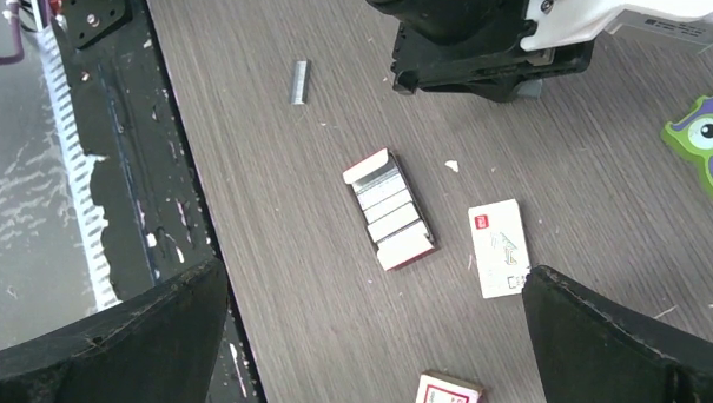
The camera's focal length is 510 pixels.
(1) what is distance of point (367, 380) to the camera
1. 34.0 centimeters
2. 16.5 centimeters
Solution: 1. 34.0 centimeters
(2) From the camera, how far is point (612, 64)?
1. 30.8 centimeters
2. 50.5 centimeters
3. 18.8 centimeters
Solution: 1. 30.8 centimeters
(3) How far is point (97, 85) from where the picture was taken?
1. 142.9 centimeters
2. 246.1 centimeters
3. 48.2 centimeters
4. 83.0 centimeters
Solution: 3. 48.2 centimeters
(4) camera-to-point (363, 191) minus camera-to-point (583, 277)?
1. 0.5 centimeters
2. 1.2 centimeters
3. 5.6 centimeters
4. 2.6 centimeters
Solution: 3. 5.6 centimeters
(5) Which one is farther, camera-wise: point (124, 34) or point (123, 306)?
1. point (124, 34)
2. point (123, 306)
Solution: 1. point (124, 34)
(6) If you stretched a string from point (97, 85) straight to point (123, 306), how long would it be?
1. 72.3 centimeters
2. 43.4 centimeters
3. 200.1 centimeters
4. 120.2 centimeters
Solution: 2. 43.4 centimeters
